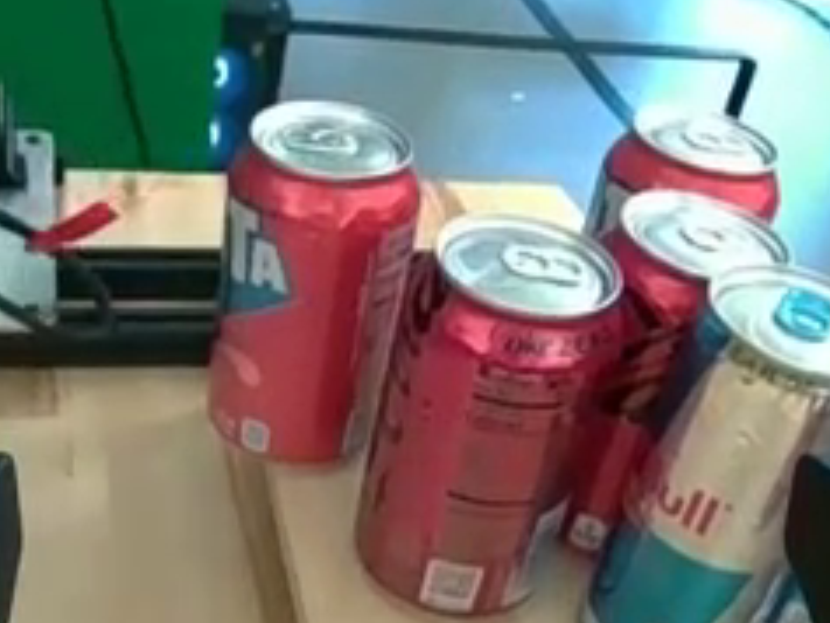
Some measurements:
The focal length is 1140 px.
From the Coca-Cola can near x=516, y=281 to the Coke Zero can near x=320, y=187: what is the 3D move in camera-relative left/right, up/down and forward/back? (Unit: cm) 5.4cm left, 3.1cm up, 4.2cm forward
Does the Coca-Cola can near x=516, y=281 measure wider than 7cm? No
